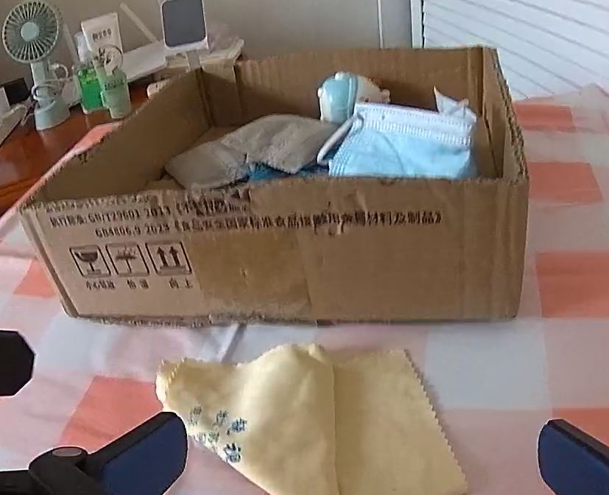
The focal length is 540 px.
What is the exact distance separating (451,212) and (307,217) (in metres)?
0.060

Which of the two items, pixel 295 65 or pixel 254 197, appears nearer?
pixel 254 197

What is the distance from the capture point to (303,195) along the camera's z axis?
22.6 cm

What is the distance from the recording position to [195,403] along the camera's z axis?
233 mm

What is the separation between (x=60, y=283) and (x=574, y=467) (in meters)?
0.272

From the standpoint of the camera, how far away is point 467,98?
42.8 centimetres

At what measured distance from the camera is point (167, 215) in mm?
246

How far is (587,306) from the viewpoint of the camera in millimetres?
249

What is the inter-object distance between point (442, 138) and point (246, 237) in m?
0.120

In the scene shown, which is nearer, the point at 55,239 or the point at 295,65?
the point at 55,239

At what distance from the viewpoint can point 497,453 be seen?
0.636 feet

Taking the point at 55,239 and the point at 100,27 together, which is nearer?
the point at 55,239

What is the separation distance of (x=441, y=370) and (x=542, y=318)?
0.061m

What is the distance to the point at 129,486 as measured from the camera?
99 mm

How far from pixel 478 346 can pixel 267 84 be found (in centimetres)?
30.5

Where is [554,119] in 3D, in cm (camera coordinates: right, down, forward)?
(21.2, -11.4, 43.1)

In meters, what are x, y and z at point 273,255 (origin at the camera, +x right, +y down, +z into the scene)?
(-0.014, 0.004, 0.247)

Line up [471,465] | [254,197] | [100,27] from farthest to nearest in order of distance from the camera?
[100,27] → [254,197] → [471,465]

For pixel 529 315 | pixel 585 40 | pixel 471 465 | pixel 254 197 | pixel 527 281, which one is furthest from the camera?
pixel 585 40

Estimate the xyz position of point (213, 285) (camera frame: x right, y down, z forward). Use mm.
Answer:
(-44, 18, 266)

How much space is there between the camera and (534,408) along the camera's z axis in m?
0.207

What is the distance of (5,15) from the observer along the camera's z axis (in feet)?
2.858

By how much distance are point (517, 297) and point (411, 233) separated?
0.196 ft
